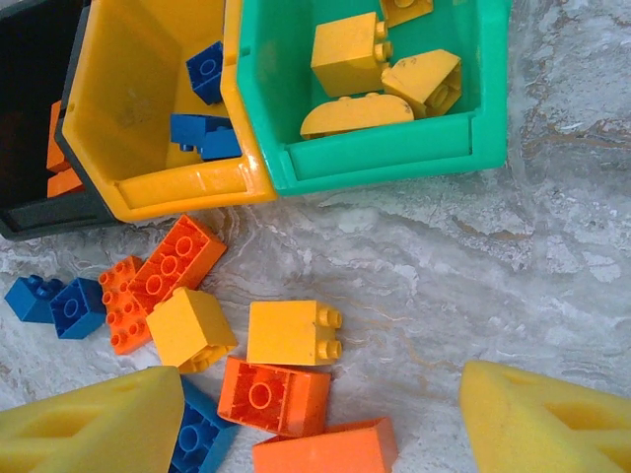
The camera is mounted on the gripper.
What's the sideways correction so the jaws line up with the yellow-orange lego at (292, 332)? Seen from the wrist camera, the yellow-orange lego at (292, 332) is offset from the fingertips by 1.3 cm left.
From the wrist cam's point of view, where is the green container at (465, 140) relative to the gripper's aim, horizontally and vertically? Depth aside, aligning with the green container at (465, 140) needs a move of 7.0 cm right and 3.6 cm up.
left/right distance from the fingertips to the yellow-orange bin at (132, 83) Lining my fingers up with the yellow-orange bin at (132, 83) takes a sideways move of 13.2 cm left.
What forward distance along the gripper's axis separates the fingertips from the yellow-orange bin at (132, 83)? The approach-axis offset between the TCP and the yellow-orange bin at (132, 83) is 22.5 cm.
